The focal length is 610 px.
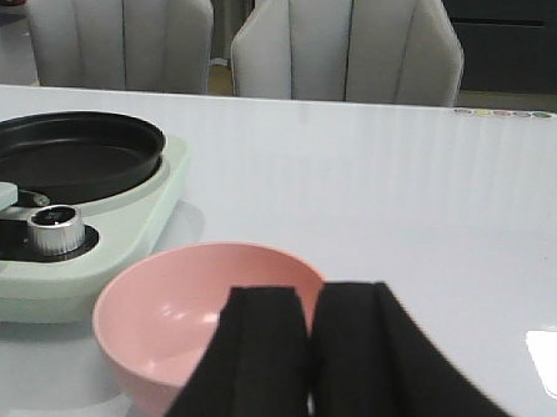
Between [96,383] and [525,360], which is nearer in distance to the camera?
[96,383]

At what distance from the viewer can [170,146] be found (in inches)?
21.97

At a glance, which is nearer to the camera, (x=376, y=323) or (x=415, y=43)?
(x=376, y=323)

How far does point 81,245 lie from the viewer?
39.7 cm

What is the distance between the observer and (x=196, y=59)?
170.8 centimetres

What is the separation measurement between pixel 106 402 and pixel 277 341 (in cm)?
30.2

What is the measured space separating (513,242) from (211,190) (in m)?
0.288

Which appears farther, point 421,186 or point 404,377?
point 421,186

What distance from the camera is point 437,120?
83.4 centimetres

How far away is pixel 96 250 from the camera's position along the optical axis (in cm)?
39.4

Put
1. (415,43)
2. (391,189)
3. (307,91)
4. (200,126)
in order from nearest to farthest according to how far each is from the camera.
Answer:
1. (391,189)
2. (200,126)
3. (415,43)
4. (307,91)

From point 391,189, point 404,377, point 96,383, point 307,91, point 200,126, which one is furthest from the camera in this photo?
point 307,91

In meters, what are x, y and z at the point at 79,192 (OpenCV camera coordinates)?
(-0.142, -0.012, 0.445)

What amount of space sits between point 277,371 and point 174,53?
1.739 meters

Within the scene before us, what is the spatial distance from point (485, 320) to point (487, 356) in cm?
3.9

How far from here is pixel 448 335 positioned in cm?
42.3

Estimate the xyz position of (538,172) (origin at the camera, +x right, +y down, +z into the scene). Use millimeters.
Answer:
(290, -40, 680)

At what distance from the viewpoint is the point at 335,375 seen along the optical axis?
90 millimetres

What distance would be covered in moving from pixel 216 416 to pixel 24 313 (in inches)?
13.39

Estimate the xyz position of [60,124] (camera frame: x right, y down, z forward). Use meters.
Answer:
(-0.199, -0.077, 0.566)

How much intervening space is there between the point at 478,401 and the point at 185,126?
0.736m

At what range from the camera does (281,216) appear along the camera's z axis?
572 millimetres

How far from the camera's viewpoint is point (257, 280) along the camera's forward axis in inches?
15.70
